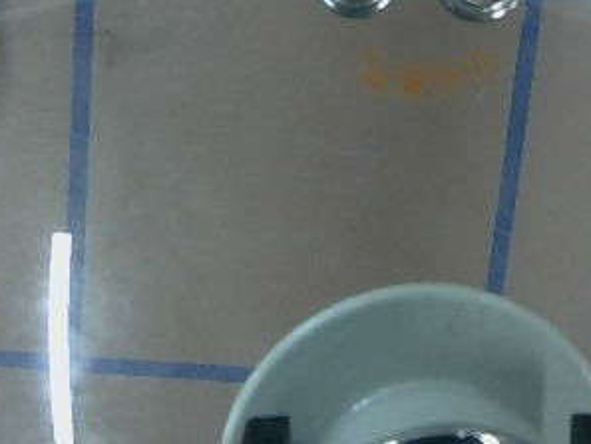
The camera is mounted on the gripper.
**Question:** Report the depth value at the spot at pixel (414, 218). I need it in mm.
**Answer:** Somewhere near 495 mm.

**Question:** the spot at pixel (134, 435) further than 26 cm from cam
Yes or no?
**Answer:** yes

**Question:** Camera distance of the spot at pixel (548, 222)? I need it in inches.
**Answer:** It's about 19 in away.

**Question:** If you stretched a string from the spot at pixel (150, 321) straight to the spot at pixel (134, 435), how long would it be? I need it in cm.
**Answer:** Looks like 6 cm.

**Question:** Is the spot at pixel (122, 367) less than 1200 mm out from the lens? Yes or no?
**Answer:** yes

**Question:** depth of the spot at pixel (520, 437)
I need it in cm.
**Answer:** Its depth is about 15 cm.

